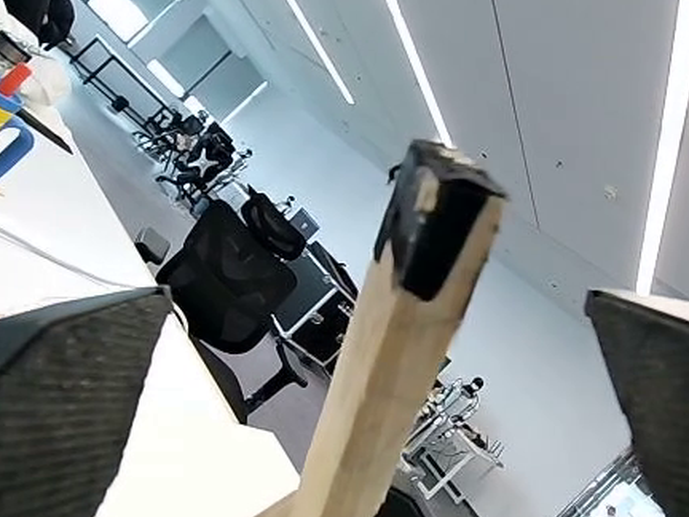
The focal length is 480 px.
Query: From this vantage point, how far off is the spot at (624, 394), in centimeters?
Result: It's 7.5 centimeters away.
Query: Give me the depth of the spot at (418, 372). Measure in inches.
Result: I'd estimate 3.3 inches.
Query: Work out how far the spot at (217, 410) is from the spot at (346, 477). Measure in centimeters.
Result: Somewhere around 77.9 centimeters.
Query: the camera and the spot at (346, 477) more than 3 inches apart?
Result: Yes
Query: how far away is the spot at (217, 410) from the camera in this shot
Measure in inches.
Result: Its depth is about 32.0 inches.
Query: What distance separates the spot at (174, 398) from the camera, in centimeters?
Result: It's 74.3 centimeters away.
